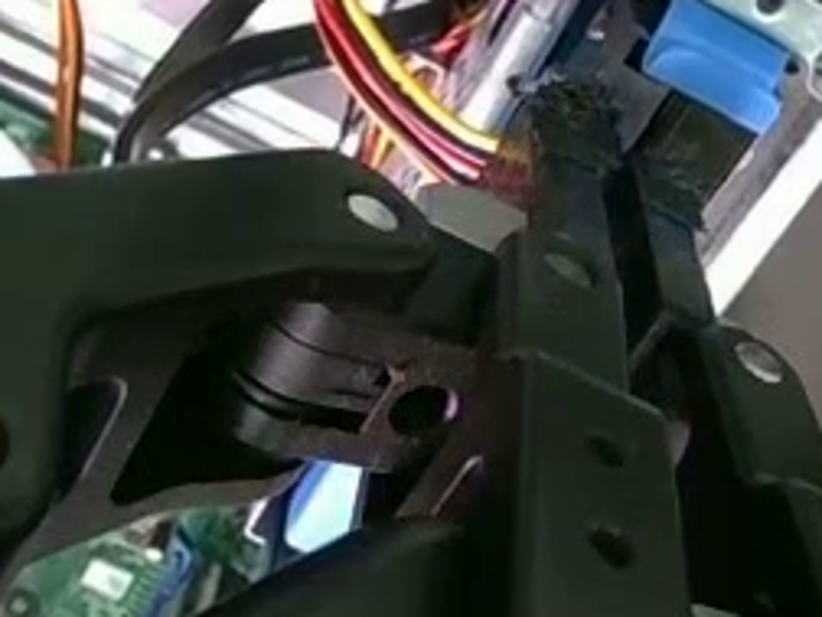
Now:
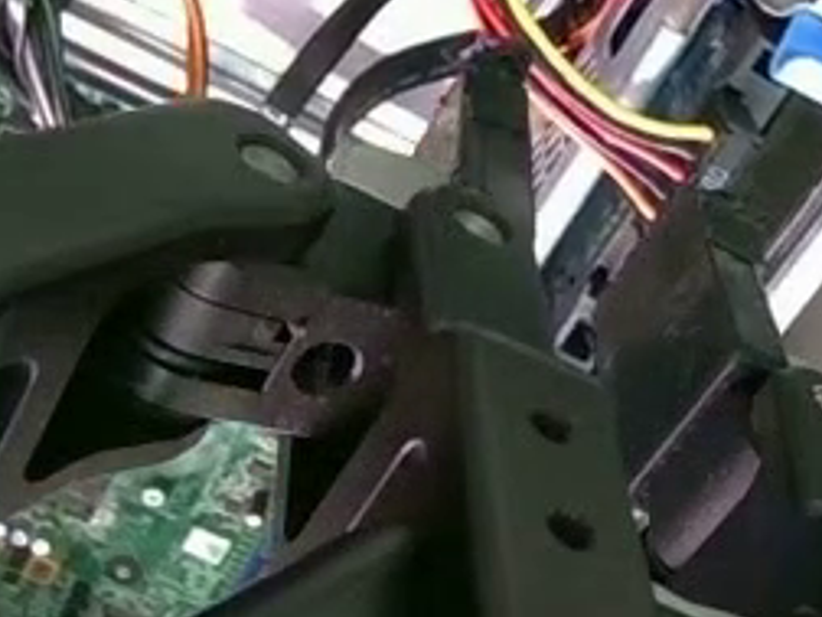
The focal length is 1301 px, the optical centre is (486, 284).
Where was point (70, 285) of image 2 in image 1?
on the gripper
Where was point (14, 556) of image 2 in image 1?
out of view
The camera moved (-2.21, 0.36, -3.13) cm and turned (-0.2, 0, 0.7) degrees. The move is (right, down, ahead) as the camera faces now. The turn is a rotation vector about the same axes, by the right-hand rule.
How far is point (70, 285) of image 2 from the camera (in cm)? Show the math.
Match in image 1: it moves with the camera, so can't triangulate
Depth ≈ 8.7 cm
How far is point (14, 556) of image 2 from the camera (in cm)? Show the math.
Match in image 1: out of view, so can't triangulate
Depth ≈ 42.1 cm
